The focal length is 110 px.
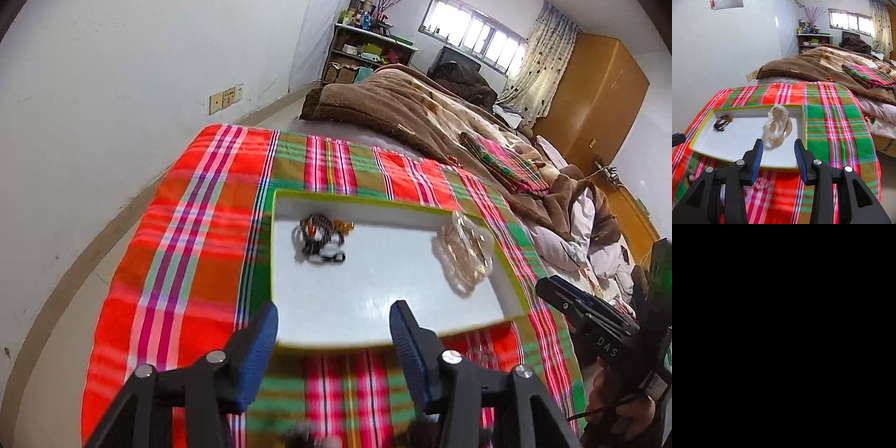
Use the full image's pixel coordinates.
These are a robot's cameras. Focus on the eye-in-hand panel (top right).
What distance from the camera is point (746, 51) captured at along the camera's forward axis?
1.016 meters

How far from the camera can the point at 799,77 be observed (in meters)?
0.448

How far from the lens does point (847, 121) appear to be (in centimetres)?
23.3

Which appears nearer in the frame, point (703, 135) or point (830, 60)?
point (703, 135)

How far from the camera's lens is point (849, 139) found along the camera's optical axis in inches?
7.62

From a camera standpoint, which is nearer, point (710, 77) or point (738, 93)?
point (738, 93)

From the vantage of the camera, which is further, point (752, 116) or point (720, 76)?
point (720, 76)

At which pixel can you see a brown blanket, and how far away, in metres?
(813, 69), 0.509 metres

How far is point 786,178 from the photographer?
0.159 metres

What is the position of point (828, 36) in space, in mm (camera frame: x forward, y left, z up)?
(1564, -890, 1480)

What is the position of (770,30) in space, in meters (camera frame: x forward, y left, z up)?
(1.189, 0.179, 1.191)

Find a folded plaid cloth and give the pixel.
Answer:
[868, 76]

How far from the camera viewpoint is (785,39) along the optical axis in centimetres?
156.6

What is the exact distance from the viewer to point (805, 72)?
1.528 feet

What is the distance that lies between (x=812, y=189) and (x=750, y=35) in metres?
1.391

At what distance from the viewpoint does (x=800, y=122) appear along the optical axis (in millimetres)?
249

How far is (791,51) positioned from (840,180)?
85.69 inches

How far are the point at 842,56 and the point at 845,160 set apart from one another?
0.991m

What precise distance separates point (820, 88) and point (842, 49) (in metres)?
1.477
